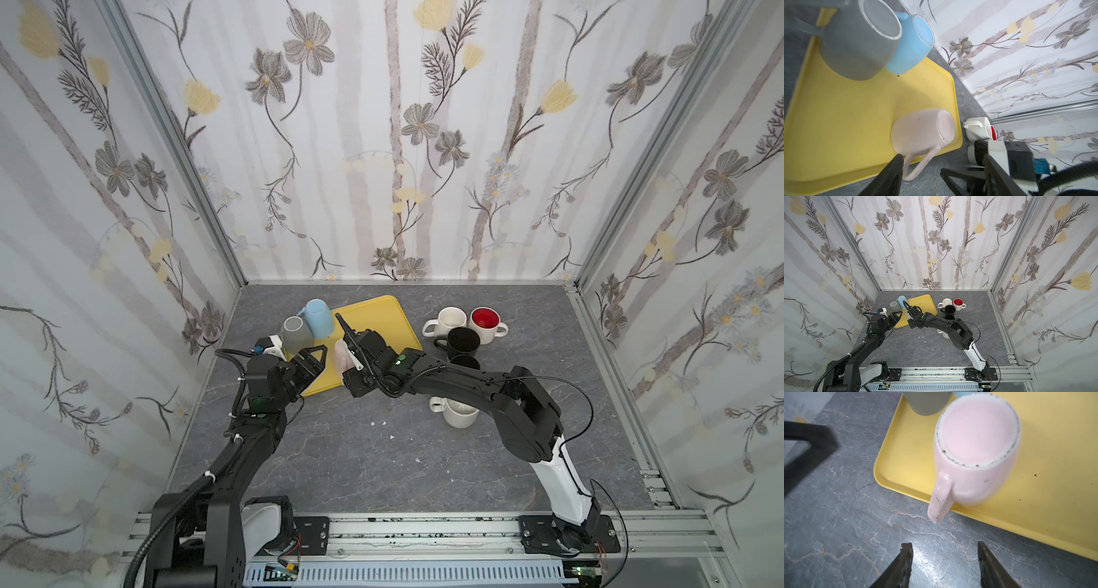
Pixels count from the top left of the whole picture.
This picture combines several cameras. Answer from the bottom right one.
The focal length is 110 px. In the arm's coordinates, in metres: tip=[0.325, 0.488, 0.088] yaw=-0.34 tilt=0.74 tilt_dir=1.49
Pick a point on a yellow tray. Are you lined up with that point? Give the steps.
Yellow tray: at (1047, 468)
Going straight down, the gripper lands at: (954, 535)
Gap right in the picture ~ 0.130 m
Gap up in the picture ~ 0.084 m
Picture right, in the arm's axes = (cos(yaw), sin(yaw)) = (cos(-0.34), sin(-0.34)) = (0.943, -0.333)
Picture up, in the arm's axes = (-sin(yaw), cos(yaw)) = (0.333, 0.943)
Move = gap right * picture right + gap up * picture up = 0.130 * (0.943, -0.333) + 0.084 * (0.333, 0.943) = (0.151, 0.036) m
Target = tip + move = (0.325, 0.488) + (0.151, 0.036) = (0.476, 0.524) m
Distance to move = sqrt(0.151**2 + 0.036**2) = 0.155 m
Lined up (within 0.02 m)? 0.155 >= 0.02, so no
